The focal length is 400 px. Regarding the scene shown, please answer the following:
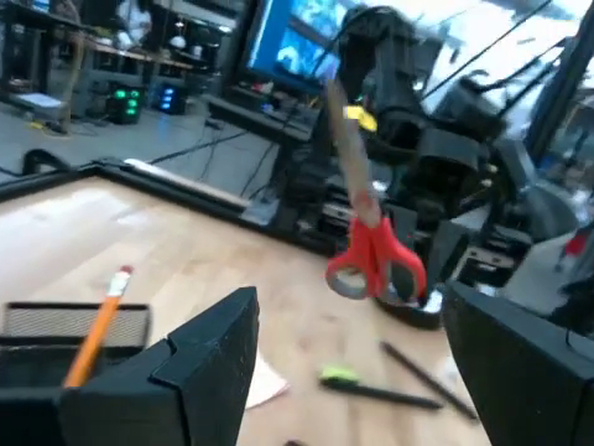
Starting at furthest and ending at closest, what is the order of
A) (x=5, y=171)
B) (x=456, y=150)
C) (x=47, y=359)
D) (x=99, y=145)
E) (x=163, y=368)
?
(x=99, y=145) → (x=5, y=171) → (x=456, y=150) → (x=47, y=359) → (x=163, y=368)

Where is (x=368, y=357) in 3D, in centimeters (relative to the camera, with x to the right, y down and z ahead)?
(8.7, 16.3, 48.1)

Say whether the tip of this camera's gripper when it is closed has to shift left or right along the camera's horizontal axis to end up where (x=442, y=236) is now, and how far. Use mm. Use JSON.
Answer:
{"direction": "right", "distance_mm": 105}

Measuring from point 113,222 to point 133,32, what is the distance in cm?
469.7

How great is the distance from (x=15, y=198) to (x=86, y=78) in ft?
13.417

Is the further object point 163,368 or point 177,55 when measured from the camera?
point 177,55

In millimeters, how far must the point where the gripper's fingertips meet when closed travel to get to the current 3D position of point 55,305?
291

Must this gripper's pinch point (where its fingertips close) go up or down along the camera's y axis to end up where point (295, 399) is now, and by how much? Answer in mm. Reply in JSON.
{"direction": "down", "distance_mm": 147}

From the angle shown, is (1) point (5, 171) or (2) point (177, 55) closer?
(1) point (5, 171)

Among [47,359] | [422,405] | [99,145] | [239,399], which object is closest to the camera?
[239,399]

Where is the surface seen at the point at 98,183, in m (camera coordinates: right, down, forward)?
(-0.350, -0.069, 0.718)

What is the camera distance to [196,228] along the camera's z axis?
676mm

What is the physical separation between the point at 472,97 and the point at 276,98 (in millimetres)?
1117

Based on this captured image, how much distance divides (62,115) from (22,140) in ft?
2.002

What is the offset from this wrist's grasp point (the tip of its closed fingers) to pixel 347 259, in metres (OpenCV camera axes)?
(0.021, 0.005, 0.166)

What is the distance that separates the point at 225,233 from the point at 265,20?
0.829m

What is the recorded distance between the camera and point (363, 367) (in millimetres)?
459

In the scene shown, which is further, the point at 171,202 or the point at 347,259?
the point at 171,202

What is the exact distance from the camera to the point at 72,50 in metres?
4.000

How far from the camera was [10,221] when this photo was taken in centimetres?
50.9

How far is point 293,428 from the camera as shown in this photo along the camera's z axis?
0.343 metres

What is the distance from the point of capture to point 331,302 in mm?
582

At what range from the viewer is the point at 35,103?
3604 mm

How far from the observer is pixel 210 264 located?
576 millimetres

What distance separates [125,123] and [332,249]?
15.225ft

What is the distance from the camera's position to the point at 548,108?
0.642 meters

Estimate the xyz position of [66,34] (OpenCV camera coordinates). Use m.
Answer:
(-2.153, -1.763, 3.804)
